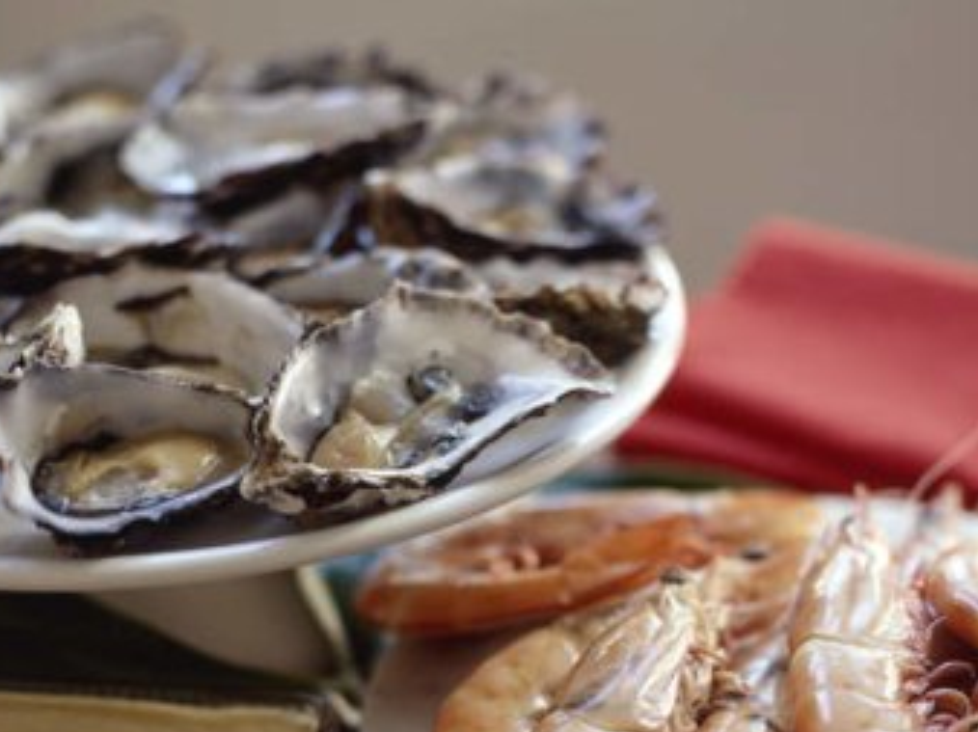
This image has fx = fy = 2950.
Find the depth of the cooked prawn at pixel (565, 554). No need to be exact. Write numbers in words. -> seventy-four centimetres
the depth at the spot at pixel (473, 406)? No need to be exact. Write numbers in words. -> sixty-seven centimetres
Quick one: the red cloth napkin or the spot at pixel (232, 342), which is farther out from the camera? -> the red cloth napkin
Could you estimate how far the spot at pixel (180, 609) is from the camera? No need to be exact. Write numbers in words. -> seventy-three centimetres
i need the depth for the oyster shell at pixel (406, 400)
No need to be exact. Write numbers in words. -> sixty-eight centimetres
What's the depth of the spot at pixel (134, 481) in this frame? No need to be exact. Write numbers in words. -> sixty-six centimetres
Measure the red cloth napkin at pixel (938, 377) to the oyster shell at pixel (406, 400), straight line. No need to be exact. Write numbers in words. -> twenty-four centimetres
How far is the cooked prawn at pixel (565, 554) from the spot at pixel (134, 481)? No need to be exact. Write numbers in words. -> thirteen centimetres
